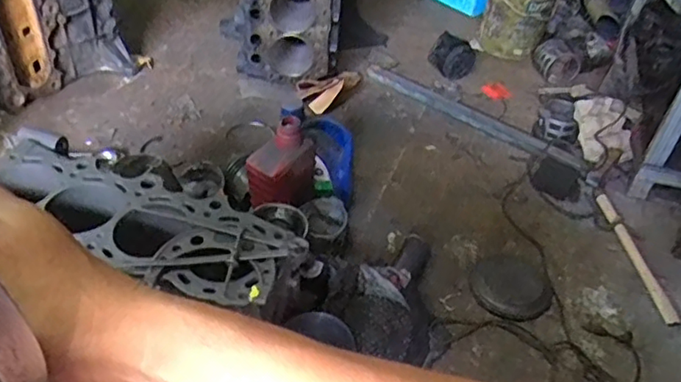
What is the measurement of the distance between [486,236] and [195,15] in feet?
3.497

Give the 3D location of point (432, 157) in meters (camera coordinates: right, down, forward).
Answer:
(0.196, -0.071, 1.246)

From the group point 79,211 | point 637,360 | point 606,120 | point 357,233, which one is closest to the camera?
point 79,211

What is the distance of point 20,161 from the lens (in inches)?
29.94

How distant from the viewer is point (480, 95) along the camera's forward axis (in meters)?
1.412

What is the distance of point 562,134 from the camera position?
1212mm

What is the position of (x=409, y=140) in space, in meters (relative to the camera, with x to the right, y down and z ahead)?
(0.148, -0.109, 1.267)

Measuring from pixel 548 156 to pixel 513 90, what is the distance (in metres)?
0.294

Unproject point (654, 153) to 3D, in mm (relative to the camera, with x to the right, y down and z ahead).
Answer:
(582, -69, 1090)

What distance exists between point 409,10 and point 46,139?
1119 millimetres

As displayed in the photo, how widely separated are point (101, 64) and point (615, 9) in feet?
4.329

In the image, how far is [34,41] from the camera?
125.5 cm

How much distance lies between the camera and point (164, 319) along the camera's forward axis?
0.819 feet

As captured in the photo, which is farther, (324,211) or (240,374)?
(324,211)

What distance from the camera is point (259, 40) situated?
1.310 meters

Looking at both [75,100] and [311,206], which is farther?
[75,100]

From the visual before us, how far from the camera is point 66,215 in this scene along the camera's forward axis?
749 mm

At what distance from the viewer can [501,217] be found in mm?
1108

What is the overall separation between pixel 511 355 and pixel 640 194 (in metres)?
0.468

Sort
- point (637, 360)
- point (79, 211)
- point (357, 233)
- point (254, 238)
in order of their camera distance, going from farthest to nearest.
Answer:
1. point (357, 233)
2. point (637, 360)
3. point (79, 211)
4. point (254, 238)

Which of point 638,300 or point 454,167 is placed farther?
point 454,167

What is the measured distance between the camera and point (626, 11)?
4.996 ft

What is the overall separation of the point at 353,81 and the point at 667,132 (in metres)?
0.667
